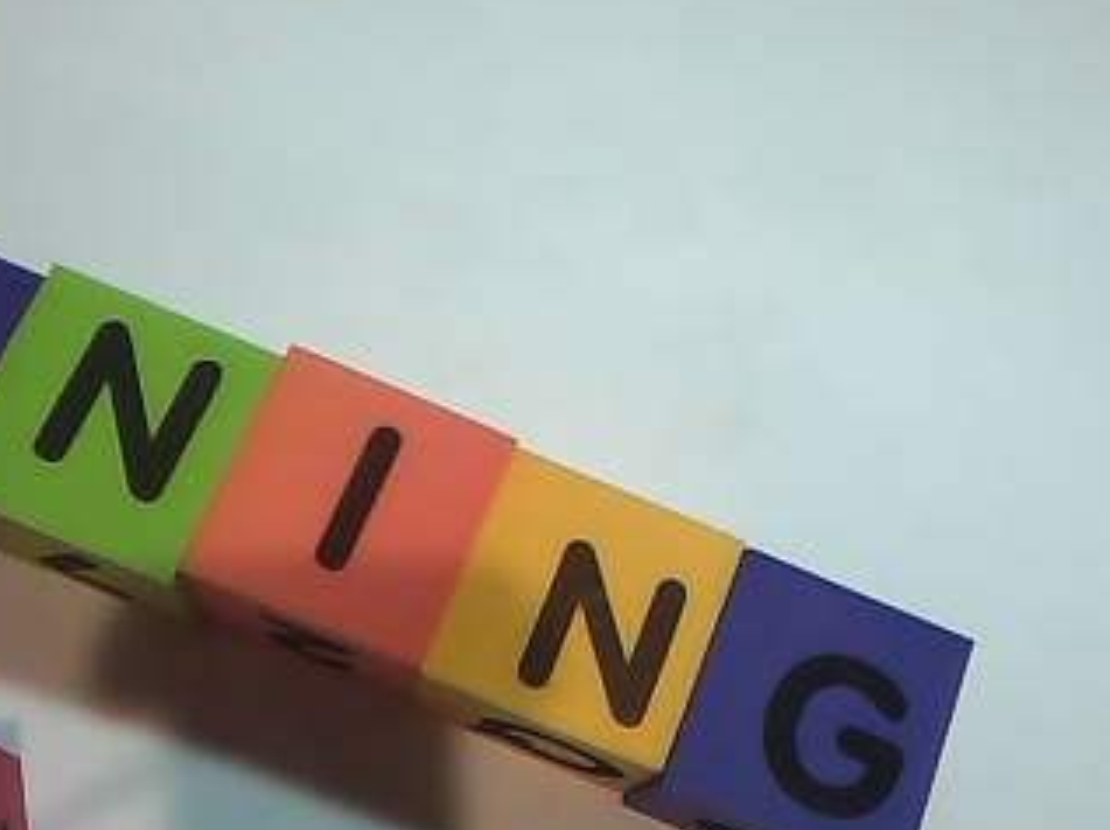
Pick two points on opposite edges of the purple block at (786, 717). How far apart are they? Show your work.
Physical size: about 5.0 cm
Edge pixels: (697, 680), (933, 778)
Size in the image = sqrt((933 - 697)^2 + (778 - 680)^2) = 256 px
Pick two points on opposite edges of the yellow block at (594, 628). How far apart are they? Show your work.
Physical size: about 4.8 cm
Edge pixels: (465, 575), (694, 670)
Size in the image = sqrt((694 - 465)^2 + (670 - 575)^2) = 248 px
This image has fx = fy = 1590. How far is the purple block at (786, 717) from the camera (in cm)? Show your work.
Distance = focal length * physical size / size in the image = 1590 * 5.0 / 256 = 31.1 cm
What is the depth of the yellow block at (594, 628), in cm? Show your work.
Distance = focal length * physical size / size in the image = 1590 * 4.8 / 248 = 30.8 cm
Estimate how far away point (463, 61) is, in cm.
39.7
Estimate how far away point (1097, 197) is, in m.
0.411
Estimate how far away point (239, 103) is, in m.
0.385
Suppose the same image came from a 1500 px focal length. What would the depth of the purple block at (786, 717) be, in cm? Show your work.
Distance = focal length * physical size / size in the image = 1500 * 5.0 / 256 = 29.3 cm
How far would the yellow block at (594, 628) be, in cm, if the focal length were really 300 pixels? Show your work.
Distance = focal length * physical size / size in the image = 300 * 4.8 / 248 = 5.8 cm
